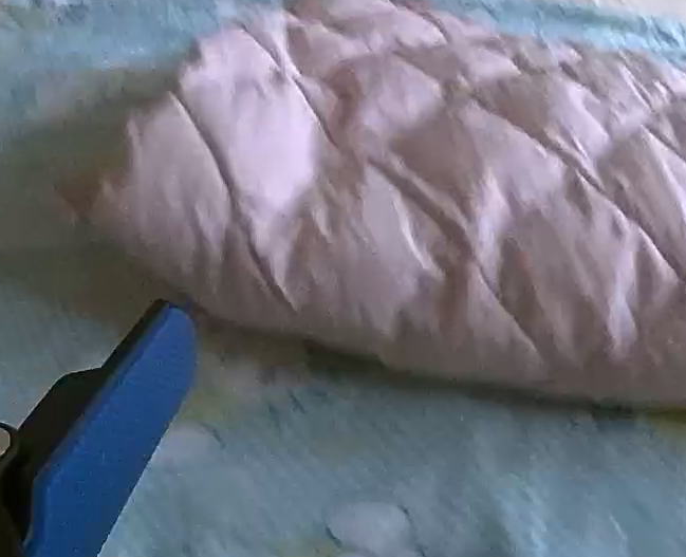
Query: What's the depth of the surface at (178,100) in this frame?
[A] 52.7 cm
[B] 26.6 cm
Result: B
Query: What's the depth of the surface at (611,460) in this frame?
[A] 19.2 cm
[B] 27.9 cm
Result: B
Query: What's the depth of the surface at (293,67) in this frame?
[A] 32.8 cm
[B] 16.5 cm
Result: A
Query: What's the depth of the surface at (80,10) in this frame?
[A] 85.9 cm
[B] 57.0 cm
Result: B
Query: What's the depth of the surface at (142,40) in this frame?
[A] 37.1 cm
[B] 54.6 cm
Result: B
